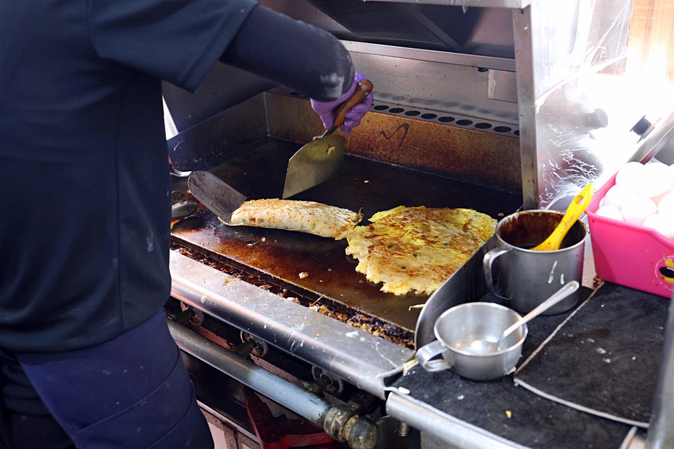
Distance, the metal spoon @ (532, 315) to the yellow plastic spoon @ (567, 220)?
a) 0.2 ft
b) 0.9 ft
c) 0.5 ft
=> c)
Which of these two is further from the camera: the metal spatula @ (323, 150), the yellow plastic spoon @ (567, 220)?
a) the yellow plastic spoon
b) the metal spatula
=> b)
